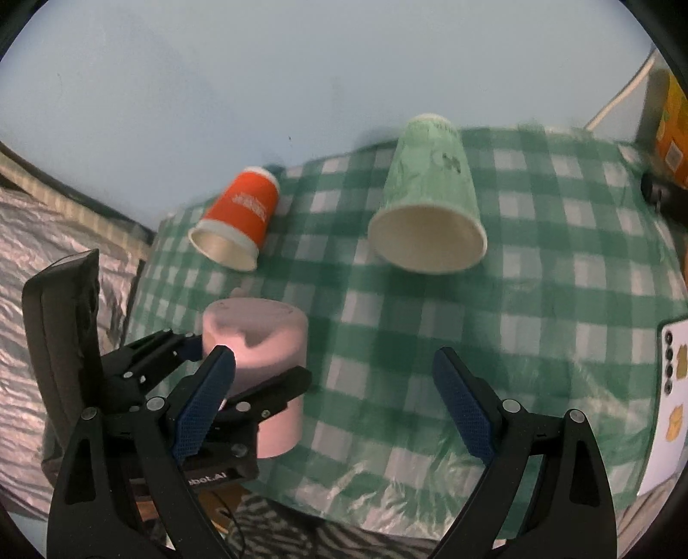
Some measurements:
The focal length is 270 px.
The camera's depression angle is 58°.
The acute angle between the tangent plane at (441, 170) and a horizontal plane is 25°.
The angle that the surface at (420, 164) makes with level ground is 12°.
